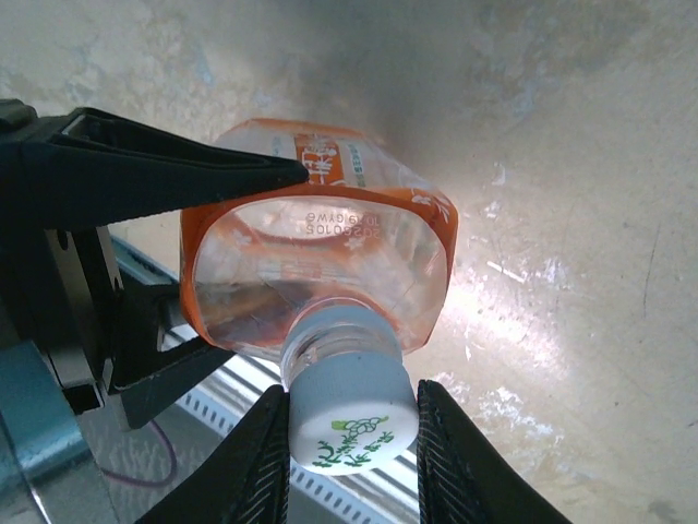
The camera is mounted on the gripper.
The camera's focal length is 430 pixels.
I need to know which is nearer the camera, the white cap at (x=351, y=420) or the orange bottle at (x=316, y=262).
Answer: The white cap.
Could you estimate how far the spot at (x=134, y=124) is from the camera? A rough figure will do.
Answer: 145 millimetres.
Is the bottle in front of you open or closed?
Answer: It's closed, with its cap on.
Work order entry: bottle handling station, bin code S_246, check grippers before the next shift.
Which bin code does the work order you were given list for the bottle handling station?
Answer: S_246
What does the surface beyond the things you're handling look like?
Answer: A worn, scuffed, greyish-beige surface
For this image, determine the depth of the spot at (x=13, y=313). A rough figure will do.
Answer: 109 millimetres.
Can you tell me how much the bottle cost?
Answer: No, I can't tell its price from what I see.
